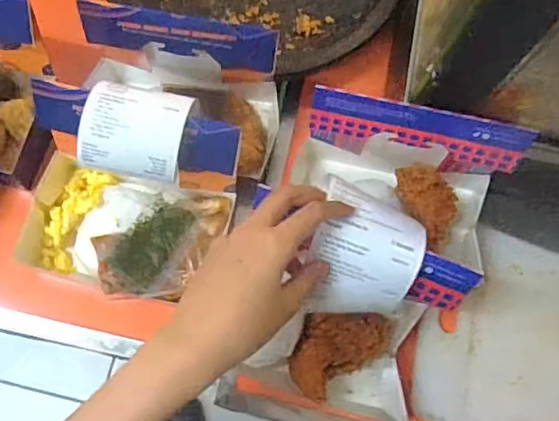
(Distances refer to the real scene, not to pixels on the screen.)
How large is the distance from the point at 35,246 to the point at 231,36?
276 millimetres

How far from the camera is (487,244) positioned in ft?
1.948

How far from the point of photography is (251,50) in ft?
1.576

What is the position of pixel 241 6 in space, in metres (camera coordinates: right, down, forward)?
(-0.045, -0.236, 0.622)

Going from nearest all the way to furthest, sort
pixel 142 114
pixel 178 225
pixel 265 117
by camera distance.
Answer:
1. pixel 142 114
2. pixel 178 225
3. pixel 265 117

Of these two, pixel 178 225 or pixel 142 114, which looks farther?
pixel 178 225

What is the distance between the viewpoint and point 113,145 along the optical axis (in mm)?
435

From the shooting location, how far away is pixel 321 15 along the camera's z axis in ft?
1.994

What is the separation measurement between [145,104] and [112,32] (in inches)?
4.05

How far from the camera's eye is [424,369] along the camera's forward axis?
1.803 ft

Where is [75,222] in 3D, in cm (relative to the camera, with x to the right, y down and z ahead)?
(-19.9, 1.1, 53.4)

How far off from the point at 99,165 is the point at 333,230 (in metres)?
0.196

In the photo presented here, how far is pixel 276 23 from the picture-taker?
615 millimetres

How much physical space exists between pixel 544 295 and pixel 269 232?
355 mm

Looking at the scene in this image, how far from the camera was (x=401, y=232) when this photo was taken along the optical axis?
16.54 inches

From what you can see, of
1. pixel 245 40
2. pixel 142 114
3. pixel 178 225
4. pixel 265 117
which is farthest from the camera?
pixel 265 117

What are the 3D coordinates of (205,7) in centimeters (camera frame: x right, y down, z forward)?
(-8.6, -23.3, 61.6)

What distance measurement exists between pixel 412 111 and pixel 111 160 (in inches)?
9.84

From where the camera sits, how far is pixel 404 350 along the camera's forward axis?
1.792 ft

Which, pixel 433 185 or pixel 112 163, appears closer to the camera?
pixel 112 163

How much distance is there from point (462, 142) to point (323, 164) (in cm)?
16.9

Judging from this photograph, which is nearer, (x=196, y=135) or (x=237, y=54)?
(x=196, y=135)

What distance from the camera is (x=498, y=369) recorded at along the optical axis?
561 mm
